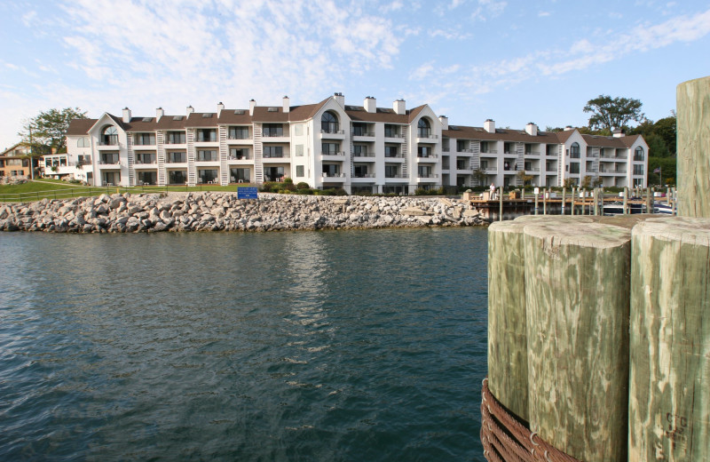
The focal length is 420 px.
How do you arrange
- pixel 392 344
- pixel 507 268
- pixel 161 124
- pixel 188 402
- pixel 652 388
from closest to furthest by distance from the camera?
pixel 652 388
pixel 507 268
pixel 188 402
pixel 392 344
pixel 161 124

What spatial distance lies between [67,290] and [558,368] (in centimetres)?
1995

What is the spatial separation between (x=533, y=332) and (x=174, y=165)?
69.5 m

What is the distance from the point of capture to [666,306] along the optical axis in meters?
1.92

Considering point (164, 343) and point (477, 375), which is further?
point (164, 343)

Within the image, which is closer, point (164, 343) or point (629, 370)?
point (629, 370)

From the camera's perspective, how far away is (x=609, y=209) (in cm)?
4316

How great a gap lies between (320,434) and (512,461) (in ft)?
16.8

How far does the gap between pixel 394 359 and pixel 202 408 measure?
443 cm

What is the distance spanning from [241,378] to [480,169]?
66990 millimetres

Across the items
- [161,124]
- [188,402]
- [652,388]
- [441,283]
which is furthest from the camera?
[161,124]

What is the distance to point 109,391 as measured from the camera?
8.65m

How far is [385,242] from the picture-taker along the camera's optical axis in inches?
1243

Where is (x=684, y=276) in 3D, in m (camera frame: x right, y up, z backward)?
(1.45, -0.20, -1.83)

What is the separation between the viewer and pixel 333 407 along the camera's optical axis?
26.2 ft

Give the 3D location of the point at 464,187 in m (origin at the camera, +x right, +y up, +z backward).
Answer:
(18.04, 7.23, -68.56)

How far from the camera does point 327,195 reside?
51.0 m

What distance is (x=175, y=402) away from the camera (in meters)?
8.12

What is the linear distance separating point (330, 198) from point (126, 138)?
128 ft

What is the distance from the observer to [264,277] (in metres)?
19.3

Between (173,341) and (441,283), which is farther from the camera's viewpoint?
(441,283)

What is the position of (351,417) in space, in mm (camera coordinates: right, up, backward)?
(-57, -3433, -7691)

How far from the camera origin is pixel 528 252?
2482mm
